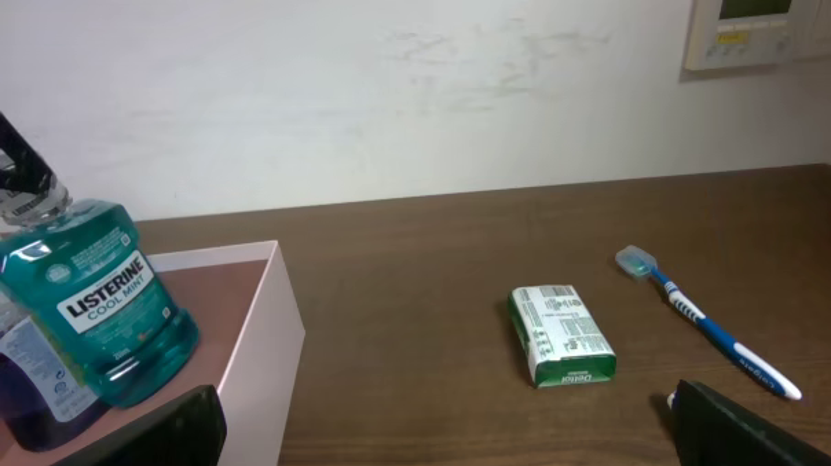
Prompt: How far forward, along the gripper's axis, is the bottle at (77, 275) from the tips of the jaws?
1) 6 in 2) 12 in 3) 23 in
Response: 1

Prompt: How far forward, along the gripper's axis, is the toothbrush at (637, 261) from the tips of the jaws?
1) 6 in 2) 25 in 3) 12 in
Response: 3

Prompt: Relative to the gripper, how far over to the left or right is the bottle at (77, 275)?
1) 8 in right 2) 8 in left
Response: 2

